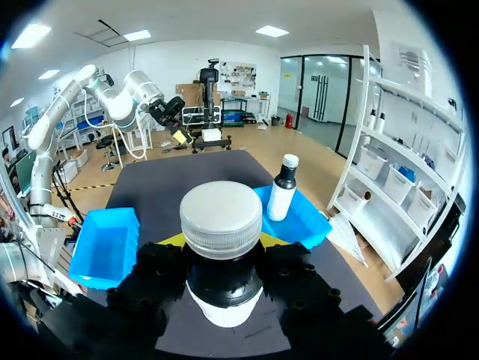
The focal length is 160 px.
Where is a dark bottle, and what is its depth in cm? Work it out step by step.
Position in the image: (281, 187)
Opposite edges: (272, 184), (295, 190)
Span in the image = √((295 - 272)² + (190 - 184)²) = 24 px
True span ≈ 6.3 cm
Distance from the camera = focal length × true span / span in the image = 160 × 6.3 / 24 = 42.0 cm
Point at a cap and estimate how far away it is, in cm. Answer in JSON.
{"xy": [221, 216], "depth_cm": 7.5}
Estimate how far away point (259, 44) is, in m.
3.465
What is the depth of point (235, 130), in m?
3.800
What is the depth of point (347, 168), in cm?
122.9
